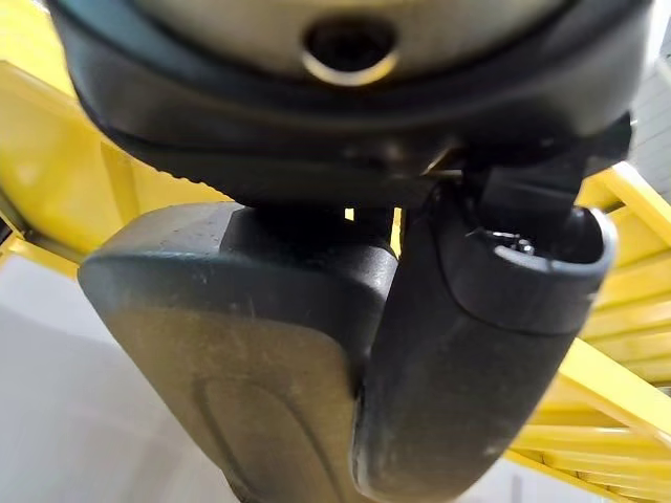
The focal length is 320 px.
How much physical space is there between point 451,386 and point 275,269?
0.049 metres

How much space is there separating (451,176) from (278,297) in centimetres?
4.8

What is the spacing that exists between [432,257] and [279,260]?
0.037m

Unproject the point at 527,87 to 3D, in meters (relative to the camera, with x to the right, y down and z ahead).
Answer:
(0.026, -0.027, 0.046)

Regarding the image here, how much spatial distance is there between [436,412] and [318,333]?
3.5cm

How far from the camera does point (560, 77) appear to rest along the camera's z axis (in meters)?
0.045

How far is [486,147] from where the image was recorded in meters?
0.056

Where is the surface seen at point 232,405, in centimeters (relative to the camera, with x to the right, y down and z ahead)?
(-3.9, 4.5, 10.5)

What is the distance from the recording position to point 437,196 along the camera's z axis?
6.3 centimetres

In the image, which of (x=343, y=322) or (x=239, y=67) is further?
(x=343, y=322)

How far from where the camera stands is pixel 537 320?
60 millimetres

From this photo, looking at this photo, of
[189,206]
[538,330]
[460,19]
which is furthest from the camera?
[189,206]

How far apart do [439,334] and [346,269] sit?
2.8cm

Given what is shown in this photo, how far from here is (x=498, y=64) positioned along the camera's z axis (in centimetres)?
4.6

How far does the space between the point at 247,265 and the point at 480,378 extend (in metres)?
0.059

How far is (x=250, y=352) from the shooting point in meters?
0.088

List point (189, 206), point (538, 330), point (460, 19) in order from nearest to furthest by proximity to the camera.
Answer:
point (460, 19) → point (538, 330) → point (189, 206)

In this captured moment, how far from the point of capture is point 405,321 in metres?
0.072

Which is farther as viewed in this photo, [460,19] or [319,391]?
[319,391]

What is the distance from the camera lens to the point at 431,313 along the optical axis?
66mm

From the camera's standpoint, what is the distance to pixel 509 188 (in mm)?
57

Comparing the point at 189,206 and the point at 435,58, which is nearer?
the point at 435,58

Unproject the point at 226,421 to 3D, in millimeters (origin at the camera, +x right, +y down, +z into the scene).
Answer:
(-43, 54, 112)
